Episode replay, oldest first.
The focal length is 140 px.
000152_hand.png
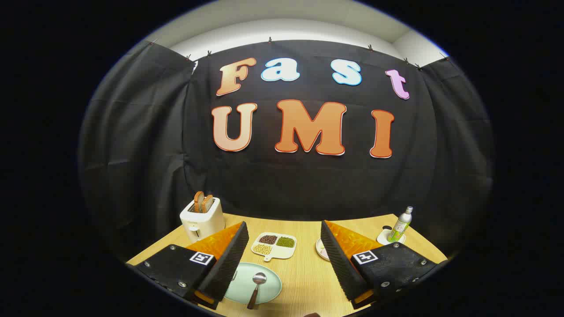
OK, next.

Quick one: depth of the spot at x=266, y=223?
Roughly 68.2 cm.

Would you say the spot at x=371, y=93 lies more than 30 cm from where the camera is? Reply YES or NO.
YES

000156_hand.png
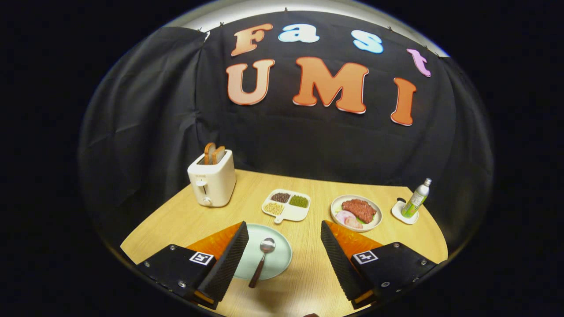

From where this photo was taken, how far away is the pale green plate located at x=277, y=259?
The pale green plate located at x=277, y=259 sits about 28.4 cm away.

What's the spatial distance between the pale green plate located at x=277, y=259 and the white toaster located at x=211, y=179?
32.7 cm or so.

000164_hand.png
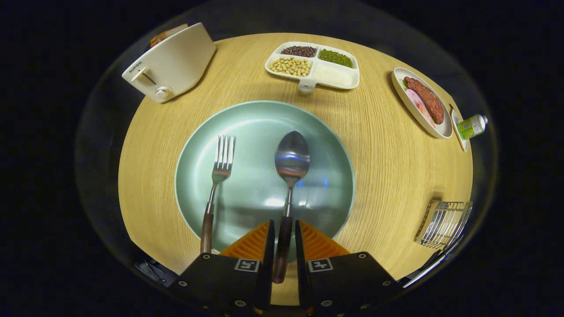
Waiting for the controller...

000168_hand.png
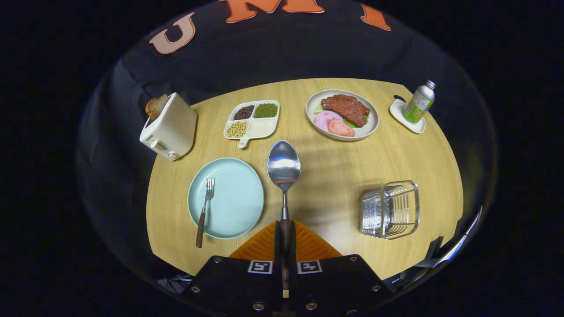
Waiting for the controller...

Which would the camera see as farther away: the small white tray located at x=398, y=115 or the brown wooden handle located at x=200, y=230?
The small white tray, I'd say.

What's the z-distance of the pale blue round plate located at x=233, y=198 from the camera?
It's roughly 30.8 cm from the lens.

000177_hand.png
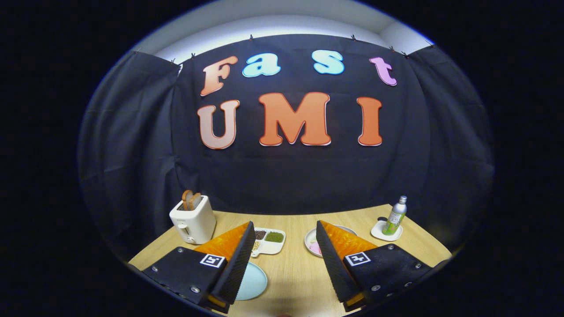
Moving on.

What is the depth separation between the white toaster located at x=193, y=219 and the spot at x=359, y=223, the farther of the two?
The gap is 18.0 cm.

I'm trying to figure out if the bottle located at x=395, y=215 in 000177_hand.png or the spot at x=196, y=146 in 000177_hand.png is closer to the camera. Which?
The bottle located at x=395, y=215 in 000177_hand.png is the nearer one.

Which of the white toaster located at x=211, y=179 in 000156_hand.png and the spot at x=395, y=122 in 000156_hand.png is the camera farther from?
The spot at x=395, y=122 in 000156_hand.png is the more distant one.

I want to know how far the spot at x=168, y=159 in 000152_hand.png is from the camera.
71.4 cm or so.

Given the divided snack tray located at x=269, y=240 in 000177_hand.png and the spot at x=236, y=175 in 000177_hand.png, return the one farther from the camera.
It would be the spot at x=236, y=175 in 000177_hand.png.

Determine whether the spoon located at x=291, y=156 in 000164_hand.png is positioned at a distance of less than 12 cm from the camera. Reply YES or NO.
NO

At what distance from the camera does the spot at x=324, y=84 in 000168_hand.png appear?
The spot at x=324, y=84 in 000168_hand.png sits about 45.9 cm away.

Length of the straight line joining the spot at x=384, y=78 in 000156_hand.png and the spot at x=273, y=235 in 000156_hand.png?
Just about 90.2 cm.

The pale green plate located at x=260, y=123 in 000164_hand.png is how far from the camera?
It's about 17.8 cm away.

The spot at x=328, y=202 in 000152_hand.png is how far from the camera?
Somewhere near 76.0 cm.

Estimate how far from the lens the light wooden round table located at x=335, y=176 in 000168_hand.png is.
Around 29.9 cm.

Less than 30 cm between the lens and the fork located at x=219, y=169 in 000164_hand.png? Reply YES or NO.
YES

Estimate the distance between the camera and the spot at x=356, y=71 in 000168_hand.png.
46.6 cm from the camera.

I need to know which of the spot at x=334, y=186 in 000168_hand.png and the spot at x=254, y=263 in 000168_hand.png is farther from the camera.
the spot at x=334, y=186 in 000168_hand.png

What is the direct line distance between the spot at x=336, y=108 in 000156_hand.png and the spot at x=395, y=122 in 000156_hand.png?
The distance is about 33.1 cm.

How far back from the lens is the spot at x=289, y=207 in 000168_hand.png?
Close to 28.5 cm.

